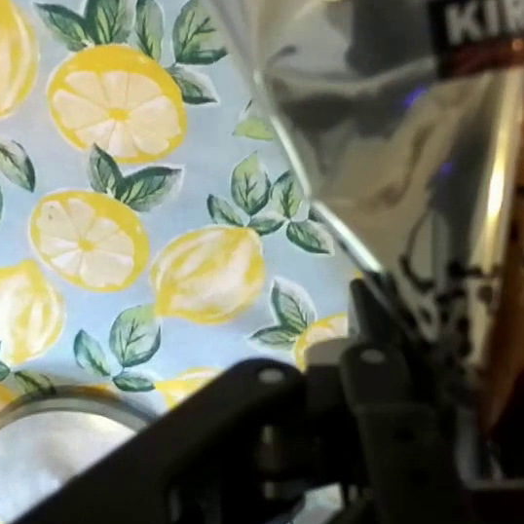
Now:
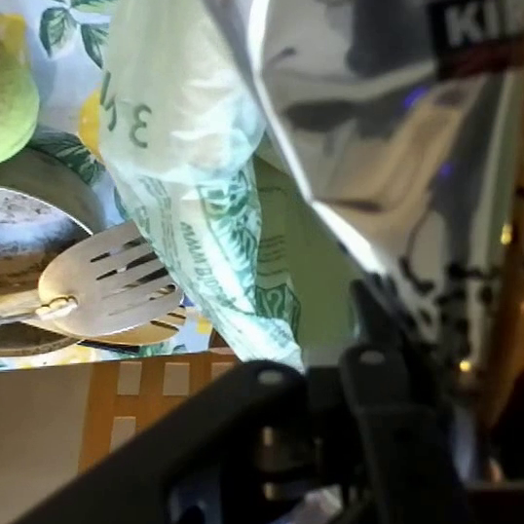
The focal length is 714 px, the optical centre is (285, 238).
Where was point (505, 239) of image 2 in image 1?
moved
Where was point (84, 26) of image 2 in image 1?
hidden
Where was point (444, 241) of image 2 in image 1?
moved
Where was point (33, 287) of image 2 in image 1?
out of view
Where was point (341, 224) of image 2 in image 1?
moved
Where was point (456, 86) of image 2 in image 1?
moved
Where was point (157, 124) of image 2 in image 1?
out of view
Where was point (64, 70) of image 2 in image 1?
hidden
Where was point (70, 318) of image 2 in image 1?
out of view
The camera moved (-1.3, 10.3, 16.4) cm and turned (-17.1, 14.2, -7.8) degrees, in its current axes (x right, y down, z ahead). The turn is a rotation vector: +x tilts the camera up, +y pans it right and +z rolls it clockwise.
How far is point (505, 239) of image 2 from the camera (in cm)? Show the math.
Same point in image 1: it moved, so can't triangulate
Depth ≈ 12.2 cm
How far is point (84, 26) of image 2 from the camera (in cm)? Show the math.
Same point in image 1: hidden, so can't triangulate
Depth ≈ 39.4 cm
